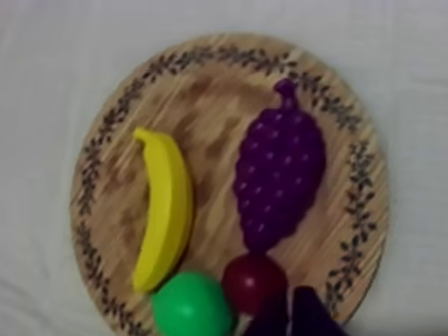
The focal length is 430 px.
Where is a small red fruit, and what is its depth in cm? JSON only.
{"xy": [255, 282], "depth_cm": 33.3}
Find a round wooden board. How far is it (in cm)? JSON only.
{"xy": [105, 167], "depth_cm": 42.7}
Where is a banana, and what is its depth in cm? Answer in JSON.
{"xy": [162, 205], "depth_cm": 37.1}
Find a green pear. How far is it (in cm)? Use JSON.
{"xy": [191, 313], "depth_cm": 33.2}
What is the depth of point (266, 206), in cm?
33.6
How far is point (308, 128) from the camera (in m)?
0.328
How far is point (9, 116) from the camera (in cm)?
49.3
